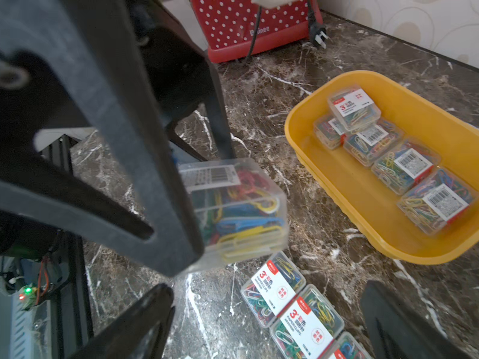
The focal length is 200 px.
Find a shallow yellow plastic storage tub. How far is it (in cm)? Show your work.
Position in the image: (475, 157)
Edges: (335, 77), (478, 240)
Apparent span = √((478 - 335)² + (240 - 77)²) = 217 px
True span ≈ 24.7 cm
Depth = focal length × true span / apparent span = 200 × 24.7 / 217 = 22.8 cm
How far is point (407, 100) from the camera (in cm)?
26.6
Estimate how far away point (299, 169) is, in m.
0.329
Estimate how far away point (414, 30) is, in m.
0.399
